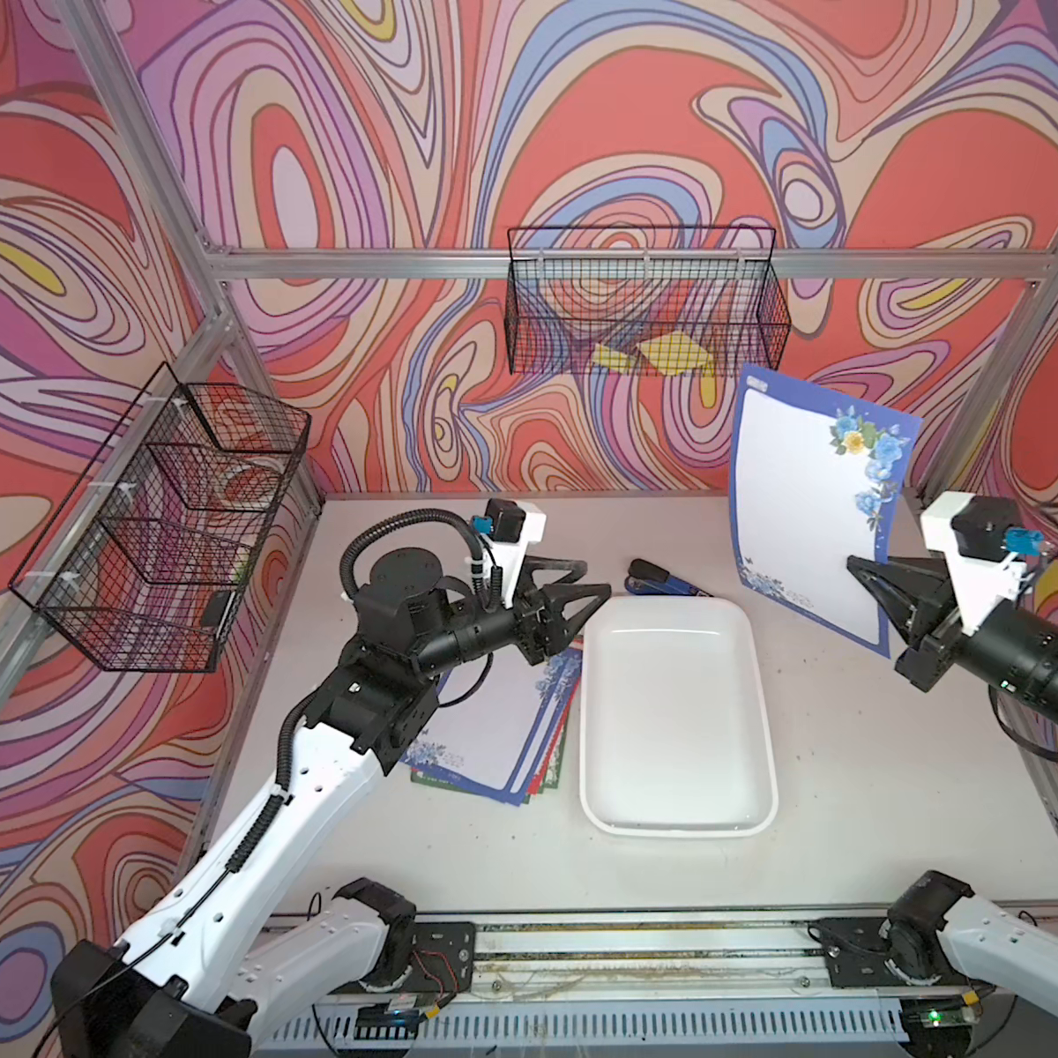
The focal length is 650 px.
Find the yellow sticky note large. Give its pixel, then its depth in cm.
(674, 353), 92.5 cm
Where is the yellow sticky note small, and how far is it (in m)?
(620, 363), 0.851 m
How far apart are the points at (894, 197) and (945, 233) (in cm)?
11.0
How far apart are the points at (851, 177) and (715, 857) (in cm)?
90.7
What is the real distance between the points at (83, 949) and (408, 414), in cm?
88.8
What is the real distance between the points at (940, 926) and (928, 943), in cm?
3.2
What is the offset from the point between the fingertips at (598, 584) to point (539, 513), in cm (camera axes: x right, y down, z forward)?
-5.3, -6.7, -7.9
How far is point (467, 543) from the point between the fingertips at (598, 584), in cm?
15.9
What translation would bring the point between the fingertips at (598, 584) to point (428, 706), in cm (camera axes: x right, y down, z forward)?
-14.3, 9.8, -10.6
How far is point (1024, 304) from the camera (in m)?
0.97
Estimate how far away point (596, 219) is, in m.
0.90
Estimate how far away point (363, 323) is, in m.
1.00
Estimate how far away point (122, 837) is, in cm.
76.5
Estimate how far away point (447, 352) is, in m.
1.04
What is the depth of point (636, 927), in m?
0.78
